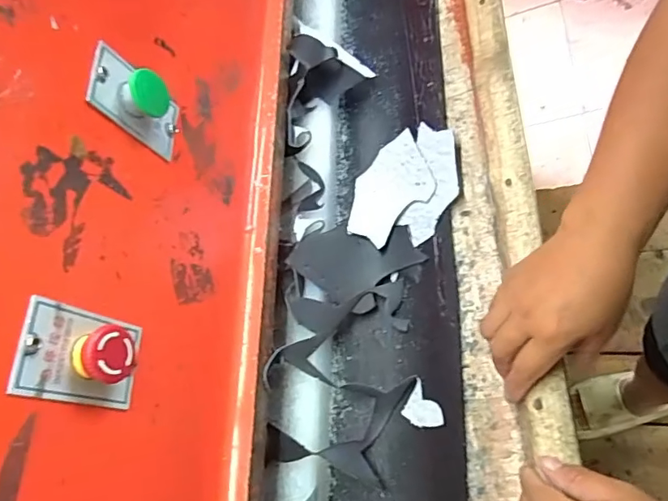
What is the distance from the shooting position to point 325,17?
73.2 cm

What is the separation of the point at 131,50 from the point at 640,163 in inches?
16.20

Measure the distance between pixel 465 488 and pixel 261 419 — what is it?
0.618 feet

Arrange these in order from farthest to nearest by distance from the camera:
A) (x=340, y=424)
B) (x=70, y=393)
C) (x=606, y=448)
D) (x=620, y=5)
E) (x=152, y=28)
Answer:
(x=620, y=5)
(x=606, y=448)
(x=340, y=424)
(x=152, y=28)
(x=70, y=393)

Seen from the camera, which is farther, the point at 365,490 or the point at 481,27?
the point at 481,27

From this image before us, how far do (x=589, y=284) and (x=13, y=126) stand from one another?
1.308 ft

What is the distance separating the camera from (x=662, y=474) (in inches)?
42.35

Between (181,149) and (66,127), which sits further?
(181,149)

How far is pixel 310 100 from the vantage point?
652 mm

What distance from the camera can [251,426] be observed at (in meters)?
0.461

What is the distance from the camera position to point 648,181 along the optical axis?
0.352 meters

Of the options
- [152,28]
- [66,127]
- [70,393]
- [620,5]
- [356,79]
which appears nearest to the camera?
[70,393]

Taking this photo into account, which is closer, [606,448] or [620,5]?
[606,448]

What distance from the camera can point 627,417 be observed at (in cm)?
112.1

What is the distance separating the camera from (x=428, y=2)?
0.648 metres

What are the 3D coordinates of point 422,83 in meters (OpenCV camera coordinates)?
(0.106, -0.200, 0.606)

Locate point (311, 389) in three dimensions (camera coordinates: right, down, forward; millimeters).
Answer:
(-23, 141, 514)

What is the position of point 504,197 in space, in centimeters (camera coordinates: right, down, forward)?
(16.0, -5.0, 47.8)

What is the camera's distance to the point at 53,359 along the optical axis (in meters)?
0.321

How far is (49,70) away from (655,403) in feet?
3.923

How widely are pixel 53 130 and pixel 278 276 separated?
10.58 inches

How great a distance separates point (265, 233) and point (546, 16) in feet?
5.437

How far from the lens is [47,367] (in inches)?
12.45
